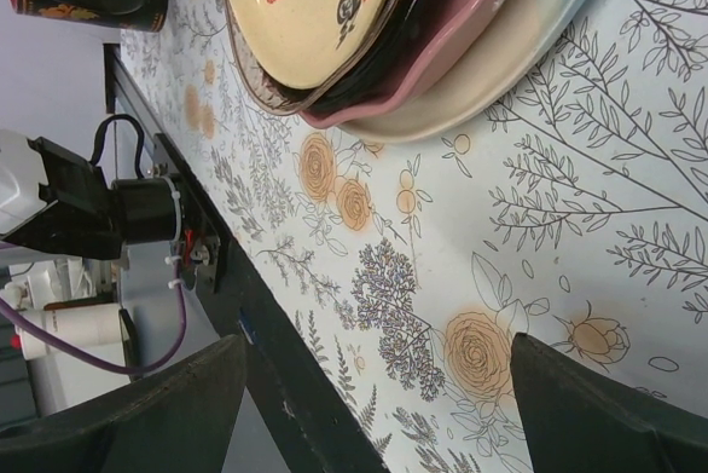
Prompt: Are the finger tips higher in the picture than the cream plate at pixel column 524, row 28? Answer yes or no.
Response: no

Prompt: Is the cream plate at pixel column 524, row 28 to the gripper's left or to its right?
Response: right

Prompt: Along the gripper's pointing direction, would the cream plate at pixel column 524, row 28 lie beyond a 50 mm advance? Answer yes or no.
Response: yes

